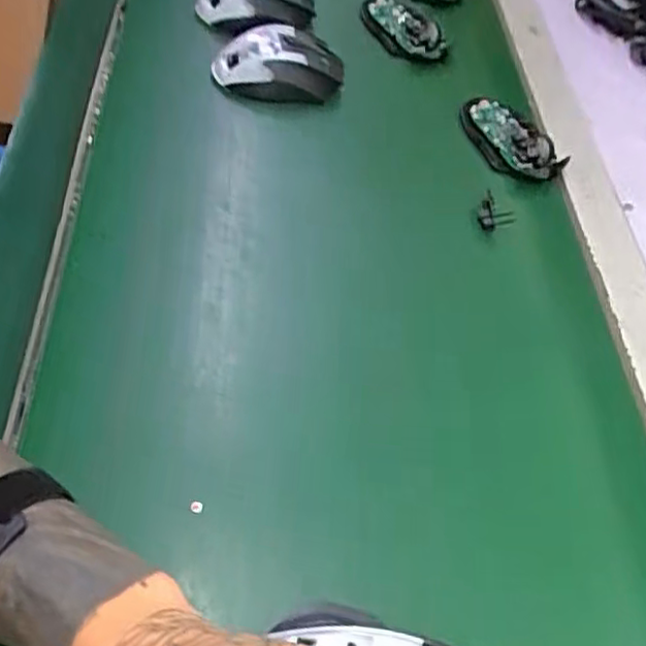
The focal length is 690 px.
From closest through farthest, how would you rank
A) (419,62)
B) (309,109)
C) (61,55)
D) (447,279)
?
(61,55), (309,109), (419,62), (447,279)

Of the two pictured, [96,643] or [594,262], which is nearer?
[96,643]

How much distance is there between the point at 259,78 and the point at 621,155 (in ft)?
1.310

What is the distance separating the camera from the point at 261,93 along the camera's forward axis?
24.21 inches

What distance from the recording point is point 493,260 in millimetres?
754

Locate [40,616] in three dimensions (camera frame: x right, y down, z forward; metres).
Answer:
(-0.108, 0.112, 0.265)

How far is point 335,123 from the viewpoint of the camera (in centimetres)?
64.3

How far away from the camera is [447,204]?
2.317ft

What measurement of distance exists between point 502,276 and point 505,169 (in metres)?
0.171

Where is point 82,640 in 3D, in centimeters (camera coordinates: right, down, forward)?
(-8.9, 11.8, 25.6)

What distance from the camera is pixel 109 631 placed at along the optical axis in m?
0.258

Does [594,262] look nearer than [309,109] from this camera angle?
Yes

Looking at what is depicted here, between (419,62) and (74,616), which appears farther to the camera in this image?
(419,62)

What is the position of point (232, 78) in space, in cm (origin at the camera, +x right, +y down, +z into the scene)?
(-7.7, -20.8, 59.0)

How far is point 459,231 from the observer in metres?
0.729

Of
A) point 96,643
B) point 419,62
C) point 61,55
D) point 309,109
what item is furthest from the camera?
point 419,62

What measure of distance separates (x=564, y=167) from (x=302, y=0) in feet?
0.968

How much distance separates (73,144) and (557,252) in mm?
473

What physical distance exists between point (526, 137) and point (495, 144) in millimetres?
31

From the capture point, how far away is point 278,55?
0.596 meters

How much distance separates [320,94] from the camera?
0.613 meters

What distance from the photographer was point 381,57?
67.2 centimetres

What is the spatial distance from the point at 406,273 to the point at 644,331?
1.000ft
